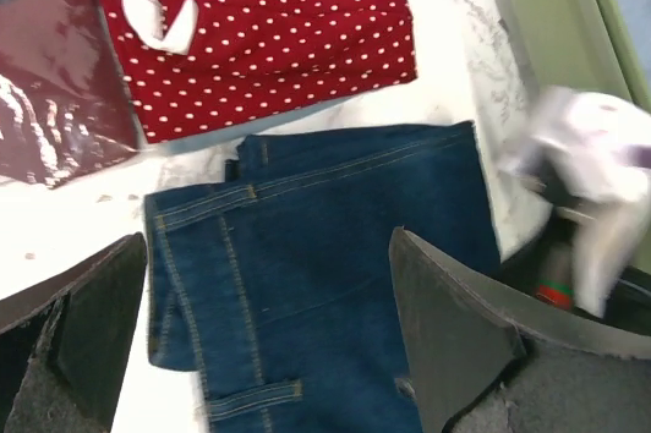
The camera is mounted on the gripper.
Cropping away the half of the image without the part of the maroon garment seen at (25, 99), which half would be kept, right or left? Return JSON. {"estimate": "left"}
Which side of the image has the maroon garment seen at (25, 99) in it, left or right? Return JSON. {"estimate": "left"}
